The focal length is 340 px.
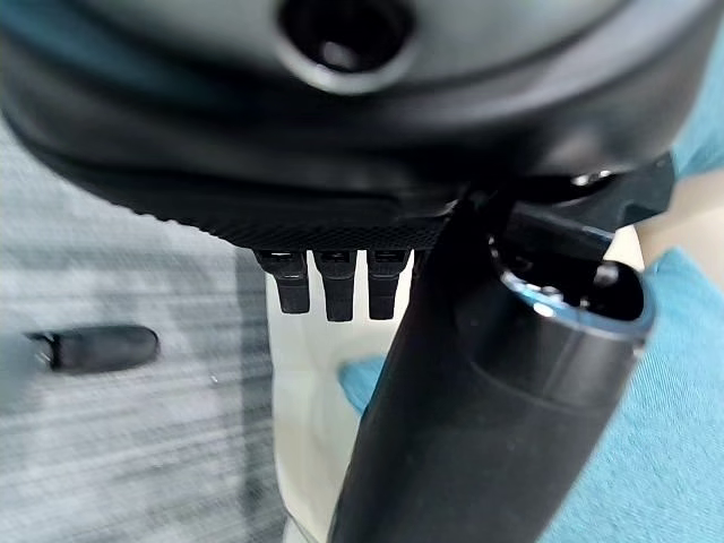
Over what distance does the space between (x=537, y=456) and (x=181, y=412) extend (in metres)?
0.655

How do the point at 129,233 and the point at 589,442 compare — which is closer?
the point at 589,442

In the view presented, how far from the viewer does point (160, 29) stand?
5.0 cm

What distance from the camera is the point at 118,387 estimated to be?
1.770 ft

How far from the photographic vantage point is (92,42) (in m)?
0.048

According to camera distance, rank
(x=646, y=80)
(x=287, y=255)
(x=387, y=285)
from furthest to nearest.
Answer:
1. (x=387, y=285)
2. (x=287, y=255)
3. (x=646, y=80)

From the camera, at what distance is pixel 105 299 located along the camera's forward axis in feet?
1.764

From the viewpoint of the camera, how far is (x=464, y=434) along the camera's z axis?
0.067m

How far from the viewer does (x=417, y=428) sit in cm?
6.8

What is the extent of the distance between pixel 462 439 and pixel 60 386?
661 mm

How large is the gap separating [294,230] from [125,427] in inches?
25.07

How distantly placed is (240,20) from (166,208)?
3.1cm

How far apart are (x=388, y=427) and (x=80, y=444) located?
0.648 m

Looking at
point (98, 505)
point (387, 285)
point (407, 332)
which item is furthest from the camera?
point (98, 505)

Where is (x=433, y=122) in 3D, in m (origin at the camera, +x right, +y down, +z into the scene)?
(0.009, -0.026, 0.056)

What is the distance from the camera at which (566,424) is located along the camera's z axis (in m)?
0.057

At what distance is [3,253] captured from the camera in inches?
18.84

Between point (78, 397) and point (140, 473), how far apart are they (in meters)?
0.148

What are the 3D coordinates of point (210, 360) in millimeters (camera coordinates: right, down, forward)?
(-300, 135, 615)

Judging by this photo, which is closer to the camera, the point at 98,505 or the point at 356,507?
the point at 356,507

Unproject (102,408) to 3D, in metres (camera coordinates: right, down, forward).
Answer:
(-0.423, 0.190, 0.525)

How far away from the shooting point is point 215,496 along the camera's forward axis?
22.43 inches
